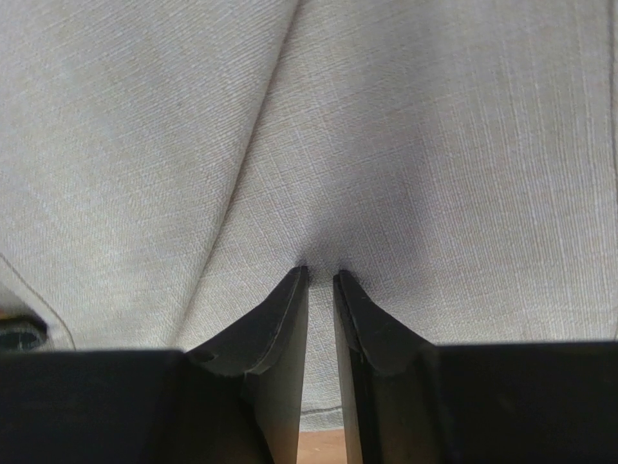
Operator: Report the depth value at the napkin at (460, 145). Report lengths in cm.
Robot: About 11.9 cm from the camera.
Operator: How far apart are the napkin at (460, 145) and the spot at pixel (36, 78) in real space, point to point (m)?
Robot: ~0.132 m
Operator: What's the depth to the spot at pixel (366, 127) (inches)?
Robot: 4.8 in, roughly.
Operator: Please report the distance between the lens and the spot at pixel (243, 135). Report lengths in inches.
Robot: The spot at pixel (243, 135) sits about 5.1 in away.
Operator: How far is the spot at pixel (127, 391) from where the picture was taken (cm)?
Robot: 3.3 cm.
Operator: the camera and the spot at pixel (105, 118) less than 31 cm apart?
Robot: Yes.
